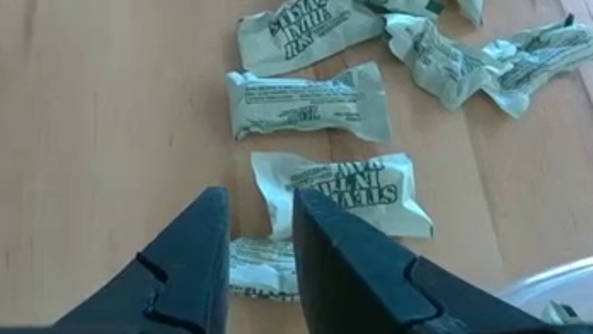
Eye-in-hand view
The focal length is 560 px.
side shift to align with the packet near column 343, row 101 = 3.2cm right
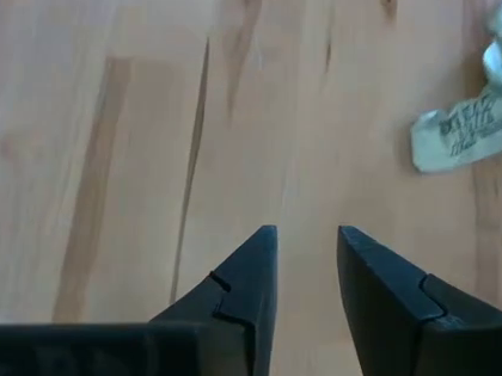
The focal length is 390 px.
side shift to align with the packet near column 460, row 135 = 6.6cm right
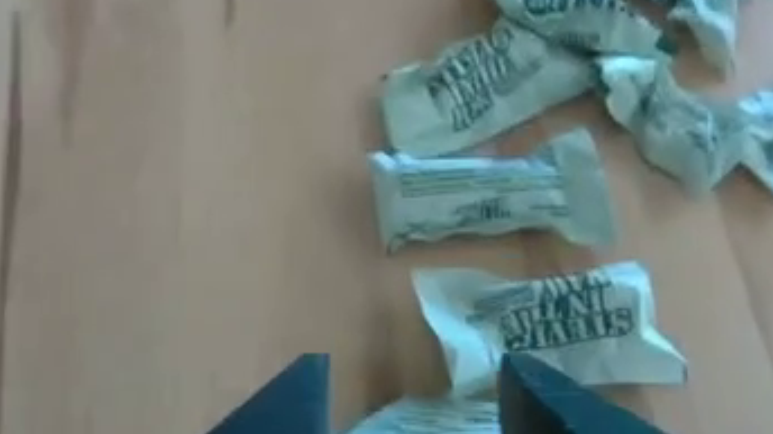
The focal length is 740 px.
side shift to align with the green packet near column 538, row 192 = 3.0cm right
